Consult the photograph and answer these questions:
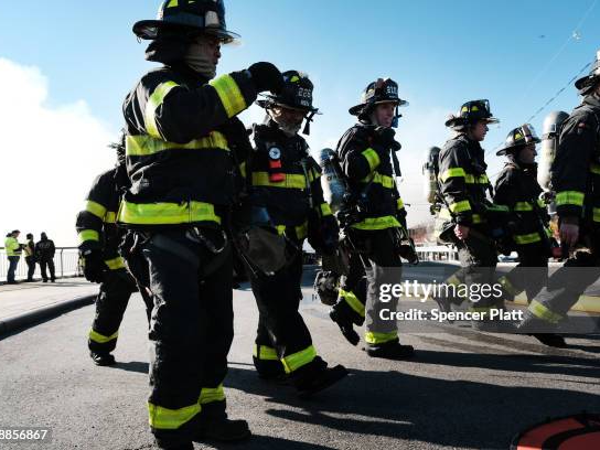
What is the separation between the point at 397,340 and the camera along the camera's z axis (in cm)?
429

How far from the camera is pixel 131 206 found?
2.35 m

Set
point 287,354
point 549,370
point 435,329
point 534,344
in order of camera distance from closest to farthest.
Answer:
point 287,354
point 549,370
point 534,344
point 435,329

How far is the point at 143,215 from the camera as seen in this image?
7.55 feet

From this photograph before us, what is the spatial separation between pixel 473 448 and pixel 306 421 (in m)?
0.91

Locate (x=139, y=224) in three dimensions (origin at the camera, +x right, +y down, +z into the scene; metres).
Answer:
(-0.74, 0.00, 2.31)

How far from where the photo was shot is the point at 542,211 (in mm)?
6097

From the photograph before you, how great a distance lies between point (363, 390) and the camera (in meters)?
3.31

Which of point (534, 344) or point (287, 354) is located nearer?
point (287, 354)

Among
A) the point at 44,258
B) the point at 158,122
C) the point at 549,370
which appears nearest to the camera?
the point at 158,122

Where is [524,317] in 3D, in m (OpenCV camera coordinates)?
(2.23, 0.92, 4.96)

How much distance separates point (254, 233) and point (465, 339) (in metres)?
3.14

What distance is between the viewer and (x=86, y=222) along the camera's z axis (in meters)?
3.95

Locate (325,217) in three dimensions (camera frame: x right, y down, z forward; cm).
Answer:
(20, -6, 390)

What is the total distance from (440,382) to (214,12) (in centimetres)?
275

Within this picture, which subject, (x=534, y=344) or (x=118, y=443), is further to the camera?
(x=534, y=344)

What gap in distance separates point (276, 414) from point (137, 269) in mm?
1217

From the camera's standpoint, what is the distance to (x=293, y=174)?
3.60 m

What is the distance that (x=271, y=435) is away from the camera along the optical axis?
8.53 feet

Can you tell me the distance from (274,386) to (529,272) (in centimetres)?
374

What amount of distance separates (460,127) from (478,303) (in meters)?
2.05

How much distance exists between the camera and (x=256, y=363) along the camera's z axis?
147 inches

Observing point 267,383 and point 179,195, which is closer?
point 179,195
